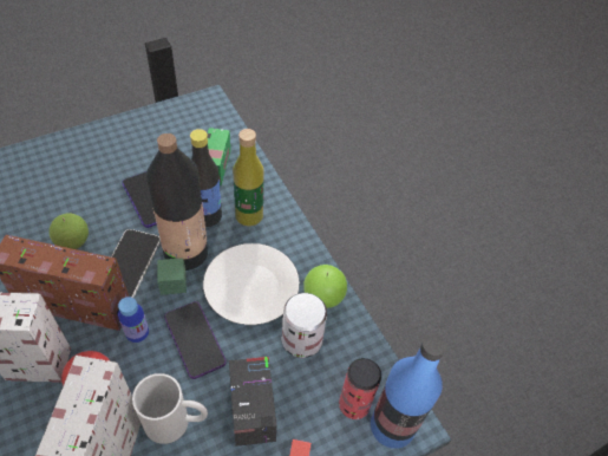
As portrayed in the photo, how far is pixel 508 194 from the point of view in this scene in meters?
2.49

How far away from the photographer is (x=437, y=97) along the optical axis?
9.286ft

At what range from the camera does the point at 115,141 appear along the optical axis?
1382mm

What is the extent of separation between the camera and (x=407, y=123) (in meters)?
2.71

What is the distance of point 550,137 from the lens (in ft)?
8.88

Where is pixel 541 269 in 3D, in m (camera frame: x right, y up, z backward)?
(0.881, -0.156, -2.264)

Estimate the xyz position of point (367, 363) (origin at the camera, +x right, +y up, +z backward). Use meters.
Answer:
(0.099, -0.210, -0.936)

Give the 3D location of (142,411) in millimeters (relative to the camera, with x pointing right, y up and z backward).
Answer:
(-262, -297, -963)

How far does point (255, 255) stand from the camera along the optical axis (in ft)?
3.92

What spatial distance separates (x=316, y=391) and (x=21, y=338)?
48.7 cm

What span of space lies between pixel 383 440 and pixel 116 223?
67.8 cm

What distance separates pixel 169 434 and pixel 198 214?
37.7 cm

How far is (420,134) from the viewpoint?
2674 millimetres

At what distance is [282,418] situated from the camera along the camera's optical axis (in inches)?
39.75

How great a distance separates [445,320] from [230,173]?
110.2cm

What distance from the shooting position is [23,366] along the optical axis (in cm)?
97.5
